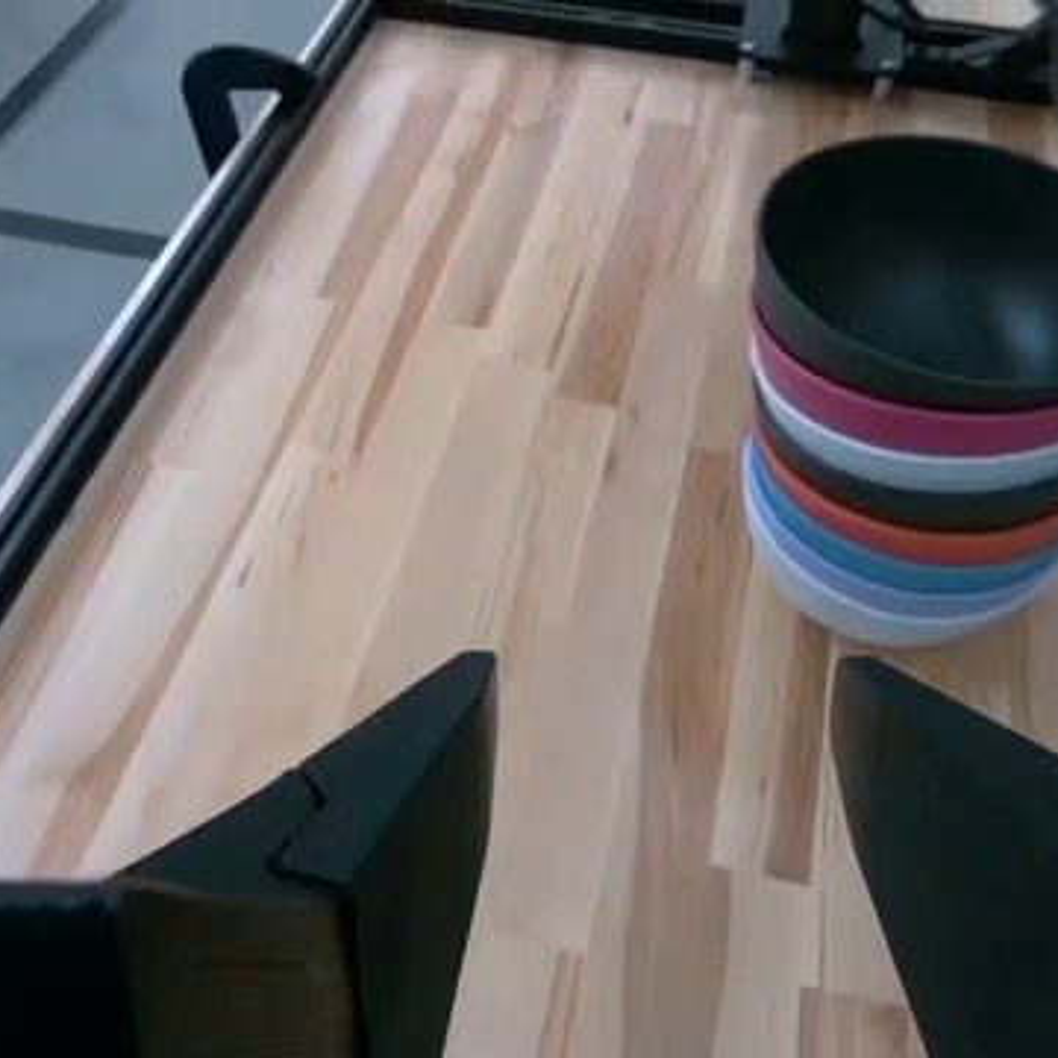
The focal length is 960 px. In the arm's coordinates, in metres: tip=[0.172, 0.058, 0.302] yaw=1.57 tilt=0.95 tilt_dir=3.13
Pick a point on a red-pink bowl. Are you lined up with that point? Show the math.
Red-pink bowl: pixel (903, 427)
Spot straight below the gripper: (613, 1044)
Offset right in the picture: about 0.096 m
Offset up in the picture: about 0.164 m
Picture right, in the arm's axes = (cos(yaw), sin(yaw)) = (cos(1.57), sin(1.57)) = (0.001, 1.000)
Picture up, in the arm's axes = (-sin(yaw), cos(yaw)) = (-1.000, 0.001)
Move = offset right * picture right + offset up * picture up = 0.096 * (0.001, 1.000) + 0.164 * (-1.000, 0.001) = (-0.164, 0.096) m
New position = tip + move = (0.172, 0.058) + (-0.164, 0.096) = (0.008, 0.154) m
Distance to move = sqrt((-0.164)^2 + 0.096^2) = 0.190 m
Lined up (within 0.02 m)? 0.190 >= 0.02, so no
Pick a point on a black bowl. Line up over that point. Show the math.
Black bowl: pixel (962, 289)
Spot straight below the gripper: (613, 1044)
Offset right in the picture: about 0.149 m
Offset up in the picture: about 0.268 m
Picture right, in the arm's axes = (cos(yaw), sin(yaw)) = (cos(1.57), sin(1.57)) = (0.001, 1.000)
Picture up, in the arm's axes = (-sin(yaw), cos(yaw)) = (-1.000, 0.001)
Move = offset right * picture right + offset up * picture up = 0.149 * (0.001, 1.000) + 0.268 * (-1.000, 0.001) = (-0.268, 0.149) m
New position = tip + move = (0.172, 0.058) + (-0.268, 0.149) = (-0.096, 0.207) m
Distance to move = sqrt((-0.268)^2 + 0.149^2) = 0.307 m
Lined up before moving (within 0.02 m)? 0.307 >= 0.02, so no
